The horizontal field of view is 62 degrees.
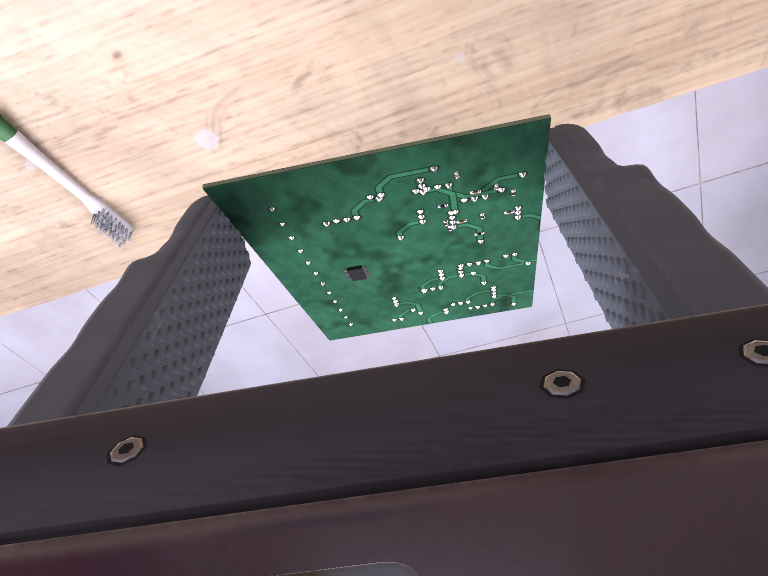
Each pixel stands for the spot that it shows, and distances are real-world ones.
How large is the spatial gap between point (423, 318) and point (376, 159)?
119mm

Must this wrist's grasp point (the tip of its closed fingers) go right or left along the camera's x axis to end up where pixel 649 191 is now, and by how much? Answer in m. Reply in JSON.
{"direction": "right", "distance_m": 0.052}

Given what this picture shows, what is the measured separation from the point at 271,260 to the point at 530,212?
8.4 centimetres

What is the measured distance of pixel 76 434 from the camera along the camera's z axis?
0.079 meters

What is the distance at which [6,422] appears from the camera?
2.251 m

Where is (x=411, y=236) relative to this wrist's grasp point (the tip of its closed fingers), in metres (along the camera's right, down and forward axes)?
(0.008, 0.009, 0.018)

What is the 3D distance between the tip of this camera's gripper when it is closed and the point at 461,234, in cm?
3.2

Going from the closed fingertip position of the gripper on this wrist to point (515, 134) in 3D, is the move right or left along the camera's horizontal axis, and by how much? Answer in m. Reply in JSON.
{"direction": "right", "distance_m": 0.032}

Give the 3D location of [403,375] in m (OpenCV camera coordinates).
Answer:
(0.002, 0.010, 0.075)

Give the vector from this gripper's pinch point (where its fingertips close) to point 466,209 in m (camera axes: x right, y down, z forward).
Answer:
(0.024, 0.002, 0.006)

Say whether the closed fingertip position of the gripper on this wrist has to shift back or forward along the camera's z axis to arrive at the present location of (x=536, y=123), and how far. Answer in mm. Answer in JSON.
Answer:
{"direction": "back", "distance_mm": 29}

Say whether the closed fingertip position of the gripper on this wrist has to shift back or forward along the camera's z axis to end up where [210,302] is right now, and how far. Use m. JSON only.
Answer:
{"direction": "back", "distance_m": 0.028}

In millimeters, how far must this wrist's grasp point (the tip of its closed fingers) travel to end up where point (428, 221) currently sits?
17

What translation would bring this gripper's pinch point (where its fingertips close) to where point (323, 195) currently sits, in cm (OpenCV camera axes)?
(-1.8, 0.0, -1.0)

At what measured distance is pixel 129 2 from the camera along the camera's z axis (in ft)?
1.074

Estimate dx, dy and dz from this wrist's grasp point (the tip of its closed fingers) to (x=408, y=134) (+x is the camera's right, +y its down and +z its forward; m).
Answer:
(0.014, -0.069, 0.205)

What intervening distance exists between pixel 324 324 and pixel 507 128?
5.22 inches

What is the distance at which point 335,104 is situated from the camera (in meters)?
0.373

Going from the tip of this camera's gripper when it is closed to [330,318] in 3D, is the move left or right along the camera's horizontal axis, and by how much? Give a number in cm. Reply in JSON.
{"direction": "left", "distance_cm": 2.3}

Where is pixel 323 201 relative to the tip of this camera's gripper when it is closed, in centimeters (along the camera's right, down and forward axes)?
(-1.8, 0.1, -0.7)
